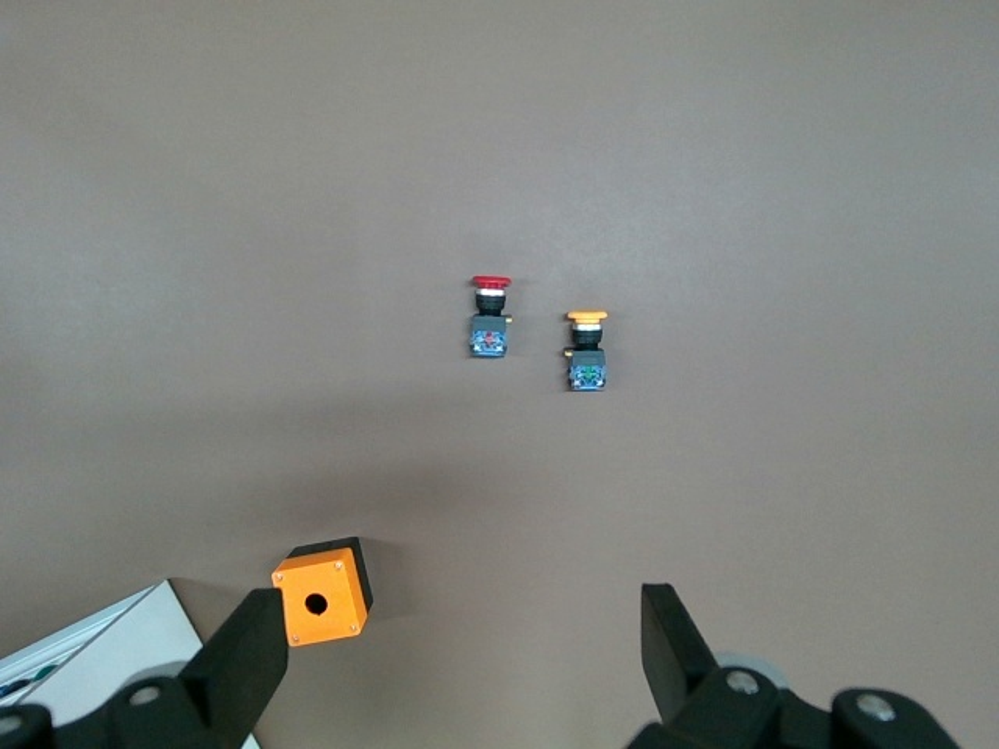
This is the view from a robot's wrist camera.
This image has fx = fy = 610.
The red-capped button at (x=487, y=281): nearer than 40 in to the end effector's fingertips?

yes

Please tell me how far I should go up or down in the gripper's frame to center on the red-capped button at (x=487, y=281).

up: 4.0 in

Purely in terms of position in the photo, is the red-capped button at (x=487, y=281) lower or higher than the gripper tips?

higher

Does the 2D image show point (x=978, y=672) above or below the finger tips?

below

